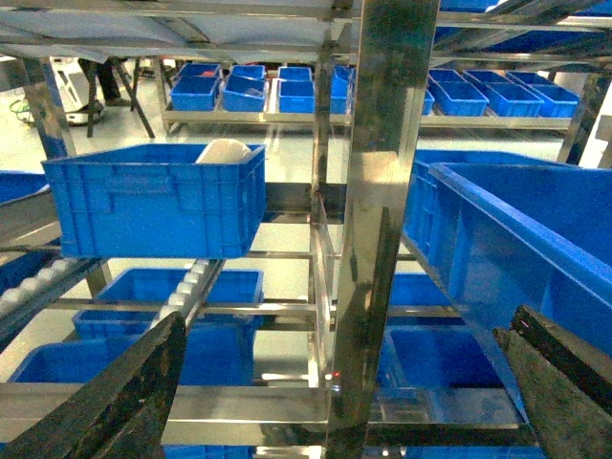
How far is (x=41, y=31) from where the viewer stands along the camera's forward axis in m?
0.56

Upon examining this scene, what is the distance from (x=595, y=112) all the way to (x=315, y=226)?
2.429ft

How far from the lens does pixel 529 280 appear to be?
32.4 centimetres

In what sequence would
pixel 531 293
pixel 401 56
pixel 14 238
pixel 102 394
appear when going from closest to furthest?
1. pixel 102 394
2. pixel 401 56
3. pixel 531 293
4. pixel 14 238

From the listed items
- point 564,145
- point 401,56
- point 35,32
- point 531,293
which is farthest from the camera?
point 564,145

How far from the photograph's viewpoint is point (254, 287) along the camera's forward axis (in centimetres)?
117.7

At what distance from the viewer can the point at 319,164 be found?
1.00 m

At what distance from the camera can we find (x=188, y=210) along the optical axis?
625mm

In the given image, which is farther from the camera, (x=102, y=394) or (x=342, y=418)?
(x=342, y=418)

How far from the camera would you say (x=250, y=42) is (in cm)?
62.4

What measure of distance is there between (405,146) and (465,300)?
32.3 centimetres

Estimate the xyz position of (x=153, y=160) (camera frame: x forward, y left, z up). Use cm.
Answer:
(97.7, 41.2, 19.8)

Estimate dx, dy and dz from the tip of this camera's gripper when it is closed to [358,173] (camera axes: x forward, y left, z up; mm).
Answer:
(134, -17, 62)

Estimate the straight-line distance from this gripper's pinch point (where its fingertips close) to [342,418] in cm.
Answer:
27.6

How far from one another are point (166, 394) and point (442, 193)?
0.54 m

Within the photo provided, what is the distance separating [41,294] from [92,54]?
52.9 centimetres

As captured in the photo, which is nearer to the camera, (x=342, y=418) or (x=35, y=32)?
(x=342, y=418)

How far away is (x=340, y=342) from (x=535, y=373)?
8.48 inches

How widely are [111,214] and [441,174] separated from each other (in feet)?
1.70

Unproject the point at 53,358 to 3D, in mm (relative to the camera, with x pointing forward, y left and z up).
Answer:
(793, 543, -248)

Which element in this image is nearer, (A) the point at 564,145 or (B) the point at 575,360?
(B) the point at 575,360

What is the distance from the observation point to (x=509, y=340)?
10.1cm

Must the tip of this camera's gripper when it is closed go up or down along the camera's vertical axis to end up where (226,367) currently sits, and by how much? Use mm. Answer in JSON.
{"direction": "down", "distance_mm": 278}

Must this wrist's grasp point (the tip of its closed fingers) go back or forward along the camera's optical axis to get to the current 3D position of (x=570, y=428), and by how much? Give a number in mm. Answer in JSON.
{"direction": "back", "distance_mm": 20}

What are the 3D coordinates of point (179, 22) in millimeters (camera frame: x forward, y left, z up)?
(491, 175, 276)

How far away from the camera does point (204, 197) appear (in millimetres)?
620

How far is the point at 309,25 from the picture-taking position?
49.3 cm
